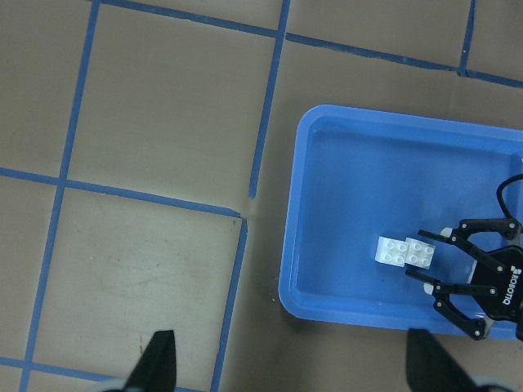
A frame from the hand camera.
How distant is the white block at column 391, row 252 from the gripper fingertips? Measure in cm.
35.3 centimeters
